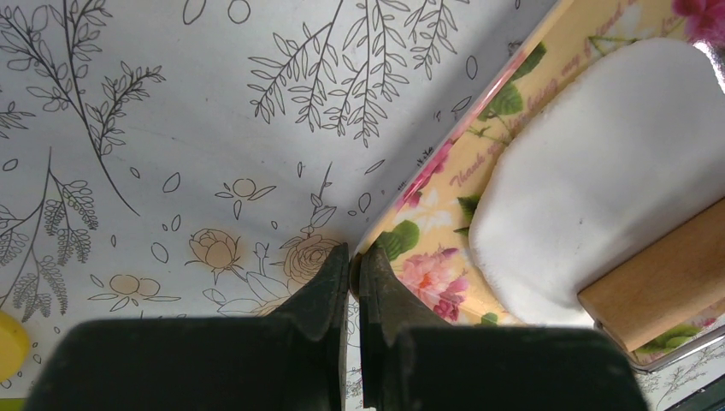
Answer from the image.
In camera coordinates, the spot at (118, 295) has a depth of 14.4 centimeters.
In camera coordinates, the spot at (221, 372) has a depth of 3.0 centimeters.
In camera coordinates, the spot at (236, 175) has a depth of 12.6 centimeters.
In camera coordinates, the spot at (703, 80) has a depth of 13.0 centimeters.
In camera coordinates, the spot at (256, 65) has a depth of 10.8 centimeters.
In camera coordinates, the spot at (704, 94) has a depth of 13.2 centimeters.
